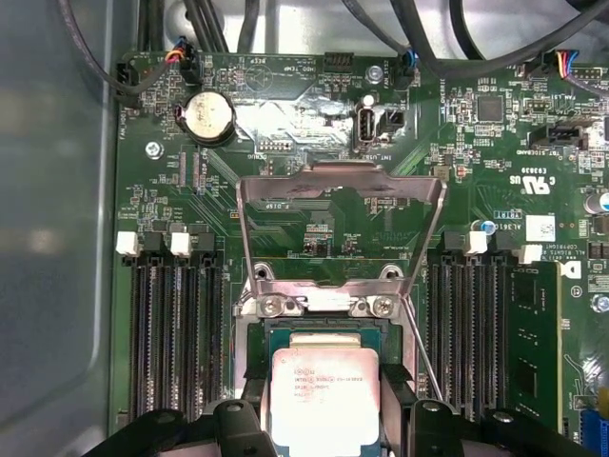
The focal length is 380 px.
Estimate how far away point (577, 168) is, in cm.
16.7
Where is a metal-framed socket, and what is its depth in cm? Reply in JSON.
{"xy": [328, 306], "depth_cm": 15.6}
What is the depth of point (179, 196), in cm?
16.1
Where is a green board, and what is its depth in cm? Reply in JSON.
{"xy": [163, 199], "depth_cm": 16.1}
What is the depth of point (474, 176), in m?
0.165
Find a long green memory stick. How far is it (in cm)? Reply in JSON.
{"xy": [533, 347], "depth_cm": 14.1}
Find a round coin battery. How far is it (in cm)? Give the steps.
Location: (206, 116)
Edge pixels: (175, 119), (235, 119)
Span in pixels = 235 − 175 = 60 px
Actual span ≈ 2.5 cm
Depth = focal length × actual span ÷ span in pixels = 380 × 2.5 ÷ 60 = 15.8 cm
